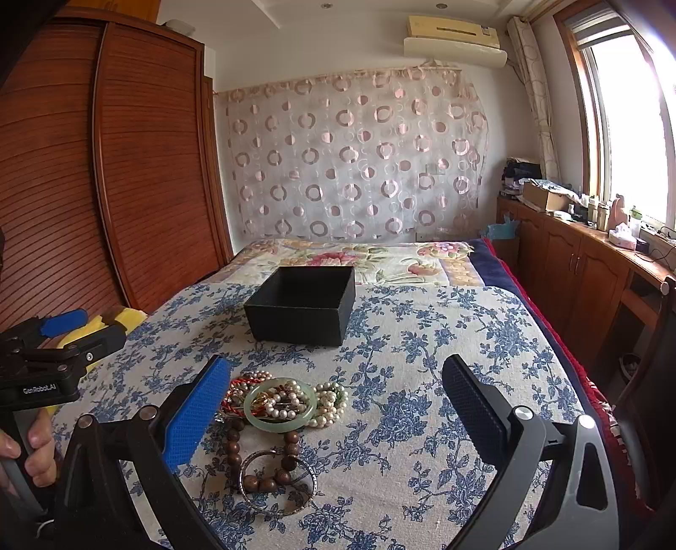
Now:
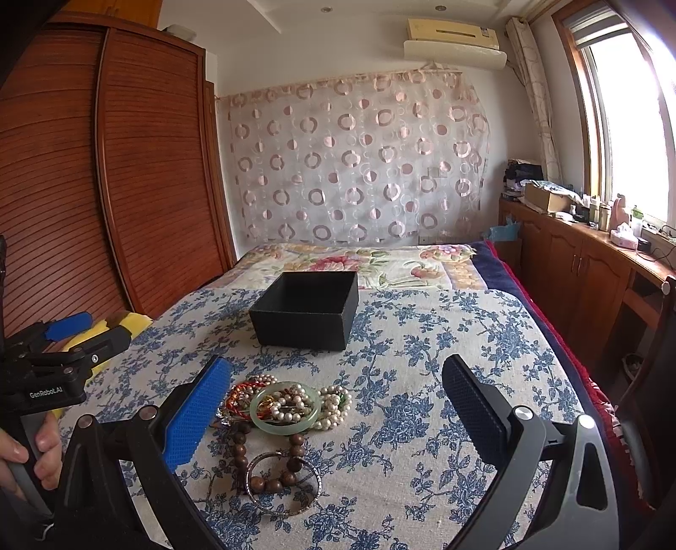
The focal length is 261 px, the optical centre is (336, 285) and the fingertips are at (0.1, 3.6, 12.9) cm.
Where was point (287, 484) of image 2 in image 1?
[281, 483]
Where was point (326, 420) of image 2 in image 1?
[322, 418]
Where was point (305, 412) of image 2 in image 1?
[300, 409]
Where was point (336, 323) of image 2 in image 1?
[332, 318]
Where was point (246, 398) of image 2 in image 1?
[241, 394]
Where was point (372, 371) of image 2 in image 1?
[369, 368]
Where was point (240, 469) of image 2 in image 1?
[233, 467]
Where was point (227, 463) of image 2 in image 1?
[221, 460]
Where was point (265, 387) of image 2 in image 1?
[259, 384]
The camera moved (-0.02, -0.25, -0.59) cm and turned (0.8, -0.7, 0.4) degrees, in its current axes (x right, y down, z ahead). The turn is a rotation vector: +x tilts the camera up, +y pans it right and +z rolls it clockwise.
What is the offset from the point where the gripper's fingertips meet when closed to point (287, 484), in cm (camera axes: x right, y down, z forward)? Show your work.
In image 1: (281, 483)
Lens distortion: too large to triangulate
Depth by eye ≈ 16.5 cm
Right of the camera ≈ -4.1 cm
Down from the camera ≈ 16.3 cm
Offset = (right, down, depth) − fingertips = (-4.1, 16.3, 16.5) − (0.1, 3.6, 12.9) = (-4.2, 12.7, 3.6) cm
Between the fingers? no
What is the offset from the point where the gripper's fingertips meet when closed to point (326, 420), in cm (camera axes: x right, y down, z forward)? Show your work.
In image 1: (322, 418)
Lens distortion: too large to triangulate
Depth by eye ≈ 21.8 cm
Right of the camera ≈ -0.9 cm
Down from the camera ≈ 12.5 cm
Offset = (right, down, depth) − fingertips = (-0.9, 12.5, 21.8) − (0.1, 3.6, 12.9) = (-1.0, 8.9, 8.9) cm
Between the fingers? no
